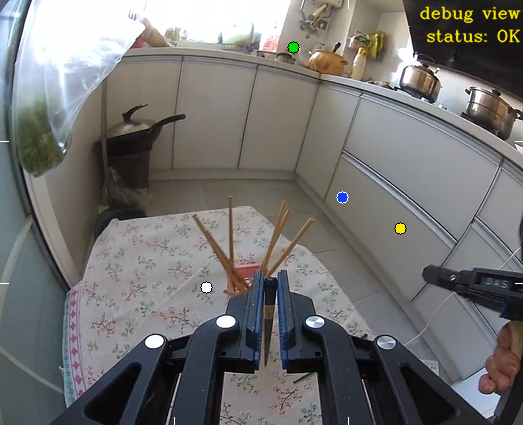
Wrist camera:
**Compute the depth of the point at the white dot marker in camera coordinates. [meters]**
Approximately 0.463 metres.

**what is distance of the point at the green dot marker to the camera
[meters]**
Approximately 1.483 metres.

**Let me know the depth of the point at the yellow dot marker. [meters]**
Approximately 0.792 metres.

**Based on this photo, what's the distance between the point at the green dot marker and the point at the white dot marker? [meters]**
Approximately 1.830 metres.

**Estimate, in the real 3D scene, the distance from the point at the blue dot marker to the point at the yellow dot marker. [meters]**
Approximately 0.391 metres.

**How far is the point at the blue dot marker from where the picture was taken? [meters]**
Approximately 1.130 metres.

